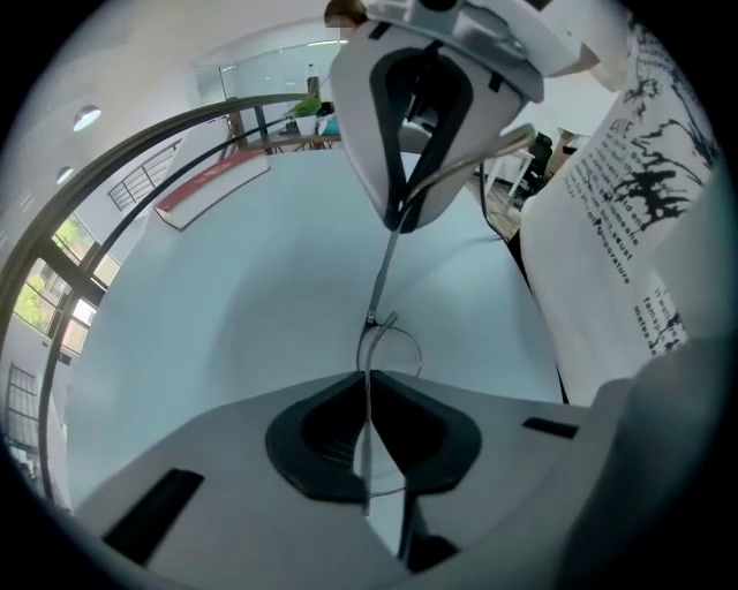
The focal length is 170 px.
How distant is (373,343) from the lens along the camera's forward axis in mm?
141

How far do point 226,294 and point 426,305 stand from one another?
22.1 centimetres

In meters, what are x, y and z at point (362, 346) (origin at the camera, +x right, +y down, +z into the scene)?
(-0.004, 0.049, 0.144)

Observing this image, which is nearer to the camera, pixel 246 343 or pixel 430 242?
pixel 246 343

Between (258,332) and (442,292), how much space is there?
190mm

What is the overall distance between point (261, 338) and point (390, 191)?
0.16 meters

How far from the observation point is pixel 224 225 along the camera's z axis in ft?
0.79

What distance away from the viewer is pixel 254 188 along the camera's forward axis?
1.031ft

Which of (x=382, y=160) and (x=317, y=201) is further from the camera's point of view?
(x=317, y=201)

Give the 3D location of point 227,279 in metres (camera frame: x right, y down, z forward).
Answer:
(-0.171, -0.012, 0.180)

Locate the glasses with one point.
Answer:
(384, 277)

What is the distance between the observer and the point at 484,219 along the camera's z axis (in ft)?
0.86

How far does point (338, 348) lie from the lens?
0.14 metres

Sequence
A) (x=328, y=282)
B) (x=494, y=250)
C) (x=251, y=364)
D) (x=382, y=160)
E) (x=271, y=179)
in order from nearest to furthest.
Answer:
(x=382, y=160) < (x=251, y=364) < (x=328, y=282) < (x=494, y=250) < (x=271, y=179)

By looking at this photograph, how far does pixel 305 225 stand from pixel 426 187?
208mm

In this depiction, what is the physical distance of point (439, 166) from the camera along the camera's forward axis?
0.07 metres

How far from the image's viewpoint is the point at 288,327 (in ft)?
0.50

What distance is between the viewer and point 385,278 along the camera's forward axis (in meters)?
0.18
